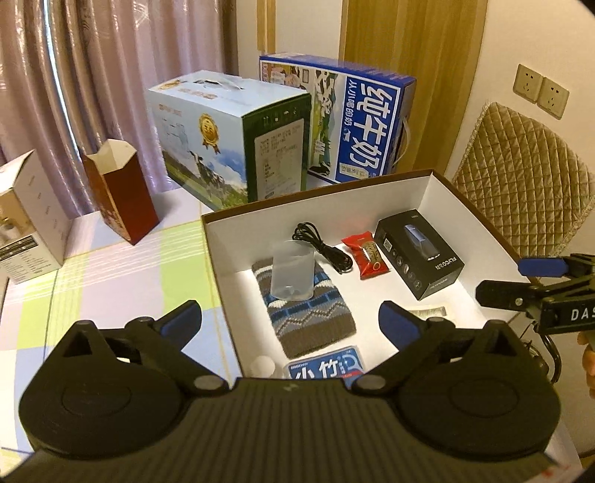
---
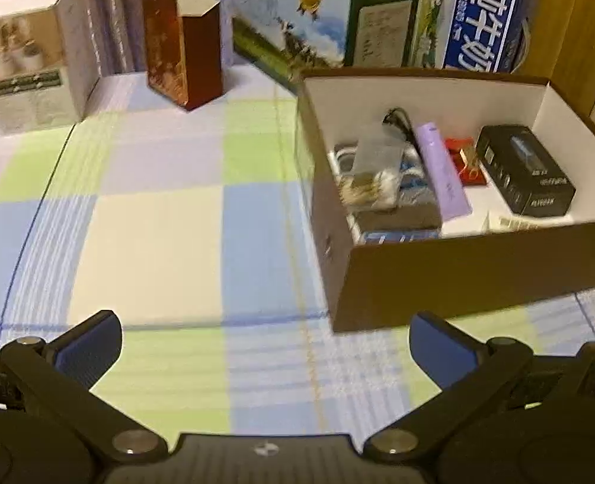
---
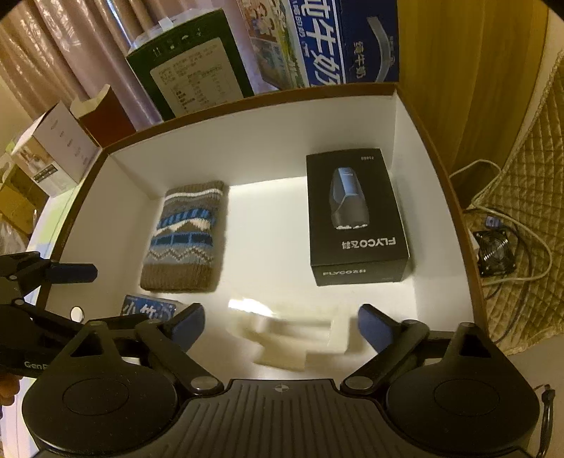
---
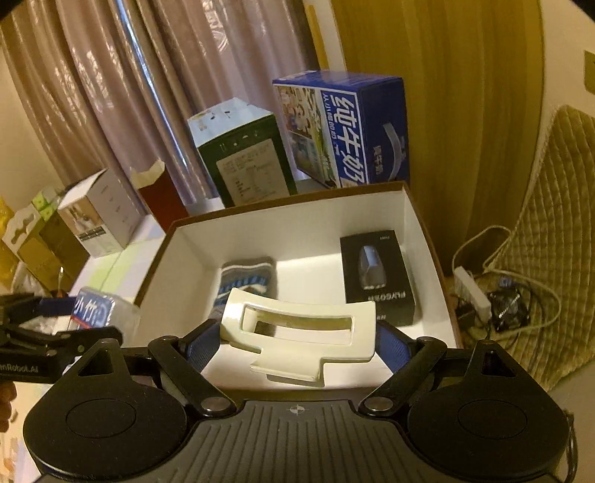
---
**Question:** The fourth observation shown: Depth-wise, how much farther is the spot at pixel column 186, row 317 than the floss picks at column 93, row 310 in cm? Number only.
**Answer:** 21.1

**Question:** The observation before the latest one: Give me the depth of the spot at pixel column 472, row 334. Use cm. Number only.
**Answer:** 6.8

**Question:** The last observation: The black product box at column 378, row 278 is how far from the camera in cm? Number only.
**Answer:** 32.3

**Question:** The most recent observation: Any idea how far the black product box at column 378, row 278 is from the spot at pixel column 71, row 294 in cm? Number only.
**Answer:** 72.7

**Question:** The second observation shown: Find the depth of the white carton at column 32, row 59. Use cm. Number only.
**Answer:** 45.9

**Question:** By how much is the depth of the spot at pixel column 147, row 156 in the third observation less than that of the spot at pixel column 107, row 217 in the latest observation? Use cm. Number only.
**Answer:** 27.7

